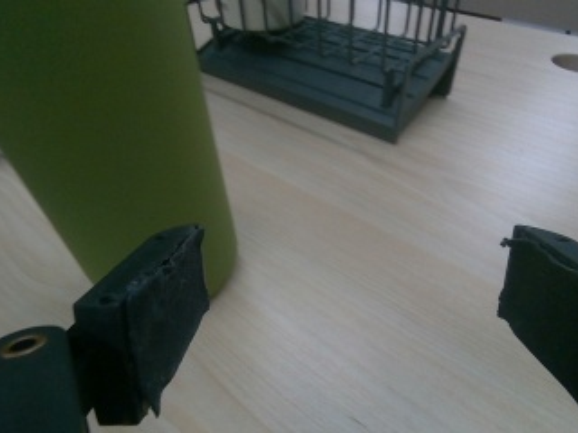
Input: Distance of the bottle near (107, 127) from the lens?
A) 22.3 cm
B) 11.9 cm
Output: B
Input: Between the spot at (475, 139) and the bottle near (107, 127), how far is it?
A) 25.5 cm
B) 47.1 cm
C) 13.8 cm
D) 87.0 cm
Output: A
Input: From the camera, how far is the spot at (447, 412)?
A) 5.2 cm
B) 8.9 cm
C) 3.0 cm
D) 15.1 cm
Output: D
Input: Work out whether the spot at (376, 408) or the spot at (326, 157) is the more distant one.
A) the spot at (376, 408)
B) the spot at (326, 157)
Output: B
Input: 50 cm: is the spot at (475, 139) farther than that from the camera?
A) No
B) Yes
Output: A
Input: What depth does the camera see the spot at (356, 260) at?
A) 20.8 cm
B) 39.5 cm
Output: A
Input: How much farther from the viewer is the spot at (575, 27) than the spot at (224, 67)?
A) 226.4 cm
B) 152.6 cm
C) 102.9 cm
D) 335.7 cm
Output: C
